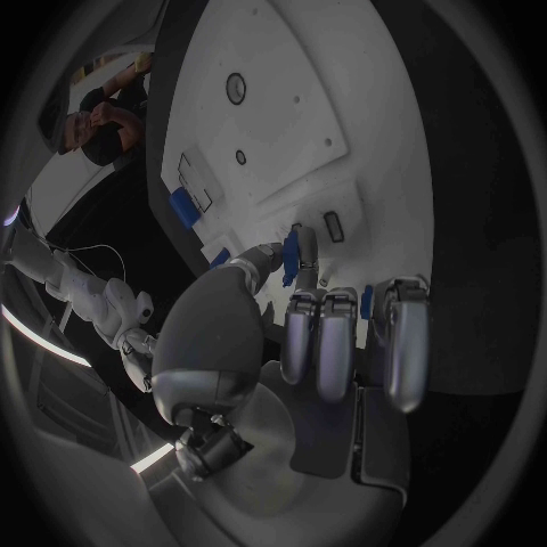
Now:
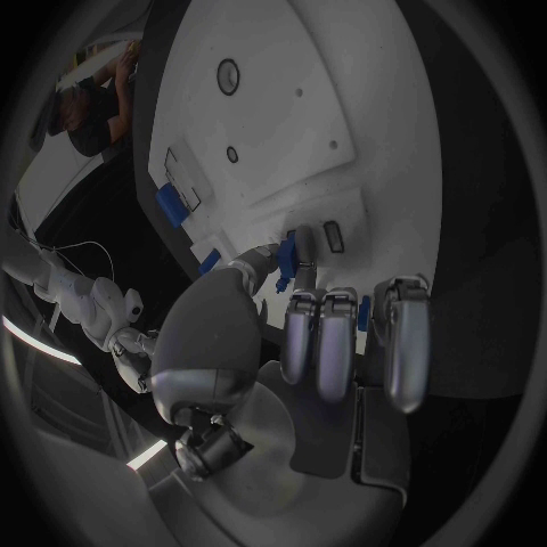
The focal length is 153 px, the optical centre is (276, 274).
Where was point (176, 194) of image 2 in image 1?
[188, 197]
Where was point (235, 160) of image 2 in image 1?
[243, 162]
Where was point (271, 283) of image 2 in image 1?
[279, 279]
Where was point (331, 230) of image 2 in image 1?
[331, 221]
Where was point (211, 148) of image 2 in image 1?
[221, 153]
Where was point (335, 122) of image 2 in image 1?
[328, 123]
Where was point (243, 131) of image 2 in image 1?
[250, 136]
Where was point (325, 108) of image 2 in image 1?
[319, 112]
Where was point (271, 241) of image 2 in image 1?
[276, 236]
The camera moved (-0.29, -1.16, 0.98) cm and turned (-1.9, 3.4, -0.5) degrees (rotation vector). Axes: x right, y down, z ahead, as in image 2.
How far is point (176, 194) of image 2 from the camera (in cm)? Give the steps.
Match in image 1: (188, 197)
Lens distortion: too large to triangulate
Depth by eye ≈ 20.4 cm
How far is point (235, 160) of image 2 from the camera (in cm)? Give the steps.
Match in image 1: (243, 162)
Lens distortion: too large to triangulate
Depth by eye ≈ 11.0 cm
